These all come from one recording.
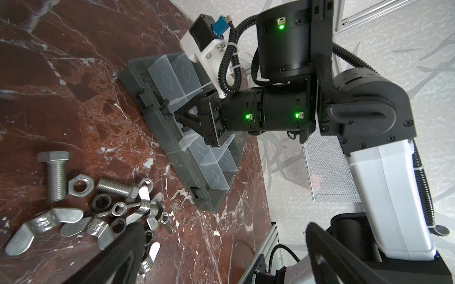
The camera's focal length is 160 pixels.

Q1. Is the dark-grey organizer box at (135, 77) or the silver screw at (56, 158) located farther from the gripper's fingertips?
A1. The dark-grey organizer box

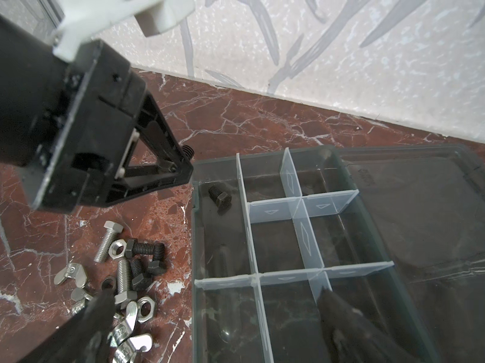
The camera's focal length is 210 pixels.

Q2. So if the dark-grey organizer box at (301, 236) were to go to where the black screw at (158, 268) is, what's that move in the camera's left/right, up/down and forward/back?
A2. 6.8in to the left, then 1.4in down, then 0.0in back

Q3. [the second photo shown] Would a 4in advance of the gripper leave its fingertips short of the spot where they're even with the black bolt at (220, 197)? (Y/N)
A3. Y

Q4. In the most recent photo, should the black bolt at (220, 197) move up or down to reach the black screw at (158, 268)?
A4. Down

